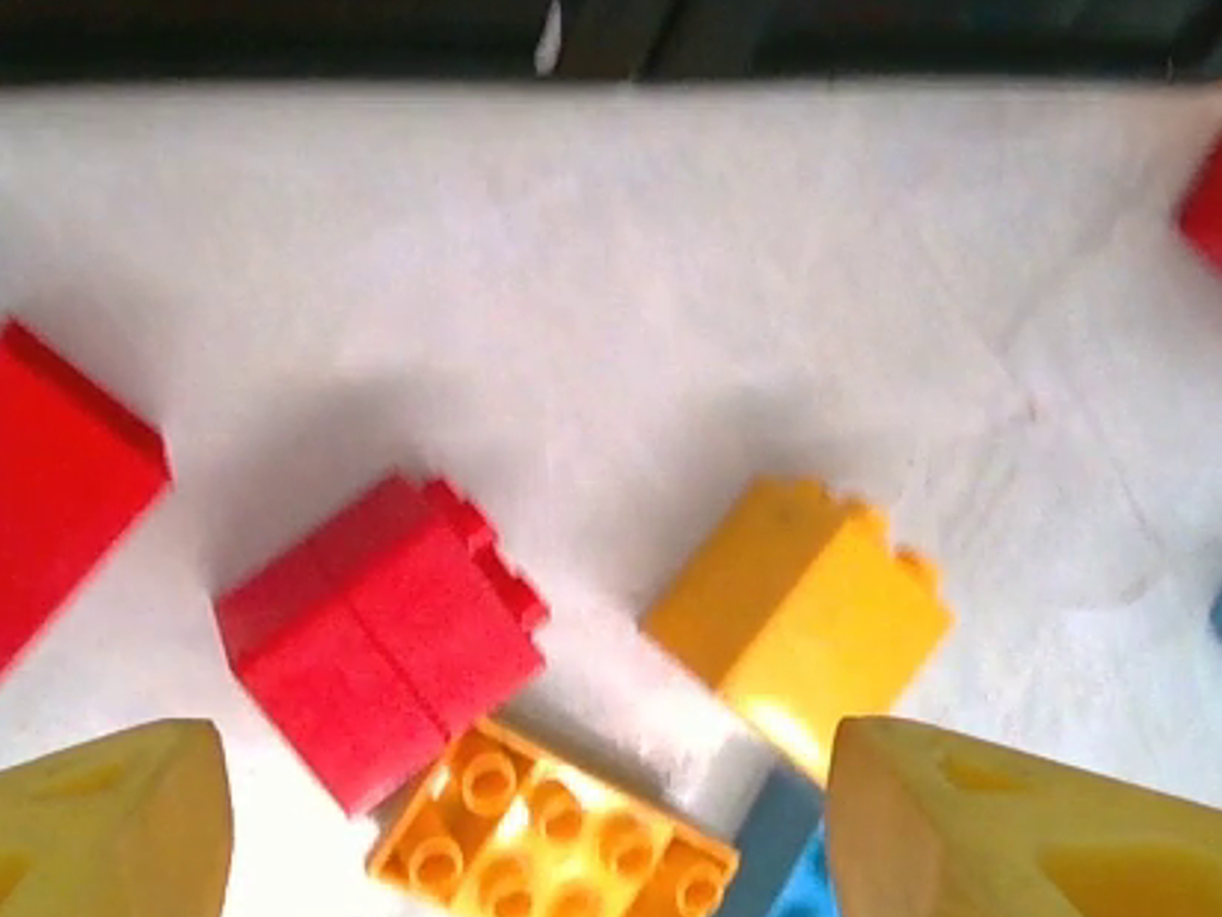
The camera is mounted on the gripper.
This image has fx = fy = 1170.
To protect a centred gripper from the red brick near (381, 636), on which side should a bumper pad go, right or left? left
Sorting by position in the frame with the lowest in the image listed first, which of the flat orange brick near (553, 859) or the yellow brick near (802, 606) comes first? the flat orange brick
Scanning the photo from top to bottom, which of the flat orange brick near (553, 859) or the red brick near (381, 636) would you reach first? the red brick
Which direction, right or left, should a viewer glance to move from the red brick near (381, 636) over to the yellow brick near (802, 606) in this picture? right
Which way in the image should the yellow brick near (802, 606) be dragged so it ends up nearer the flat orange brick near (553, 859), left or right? left
